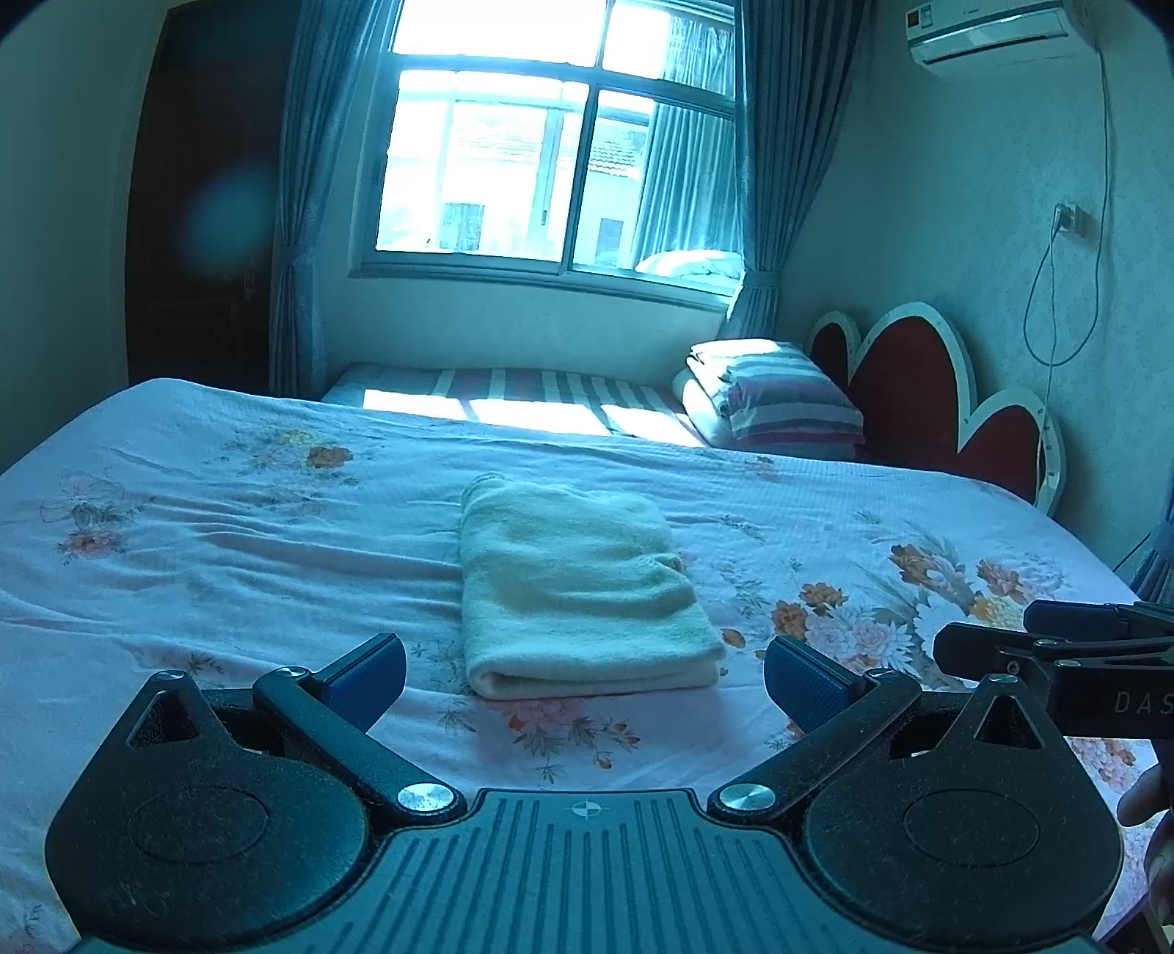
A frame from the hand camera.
Ignore everything else; how wide is the cream garment, in mm? No need to be exact.
=> 180 mm.
how far is it the floral bedsheet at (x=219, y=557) to the cream garment at (x=579, y=587)
I need it in mm. No need to be exact.
=> 329 mm.
the depth at the cream garment, in mm? No need to be exact.
=> 432 mm.
From where this photo was taken, how far away is the floral bedsheet, in mm? No need to be exact.
=> 417 mm.
